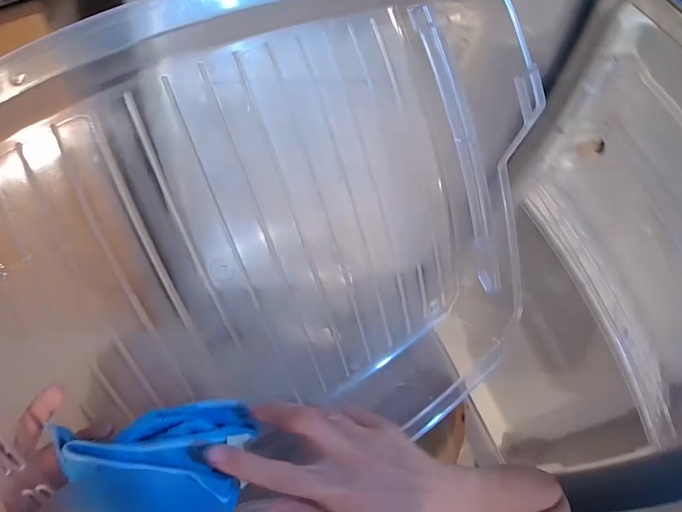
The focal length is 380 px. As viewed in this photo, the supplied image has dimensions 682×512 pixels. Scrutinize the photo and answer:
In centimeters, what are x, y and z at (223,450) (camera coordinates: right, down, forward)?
(-5.9, 11.0, 18.6)

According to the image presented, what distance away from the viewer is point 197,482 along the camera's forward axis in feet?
0.660

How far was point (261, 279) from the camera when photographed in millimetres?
1320

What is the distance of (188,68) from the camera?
921 millimetres

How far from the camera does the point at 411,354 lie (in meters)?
0.340

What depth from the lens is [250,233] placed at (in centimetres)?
122.1

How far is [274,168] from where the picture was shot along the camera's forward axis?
3.373 ft

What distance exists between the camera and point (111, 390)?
44.1 cm

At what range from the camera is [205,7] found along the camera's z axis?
15.0cm

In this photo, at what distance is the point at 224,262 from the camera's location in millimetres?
1346
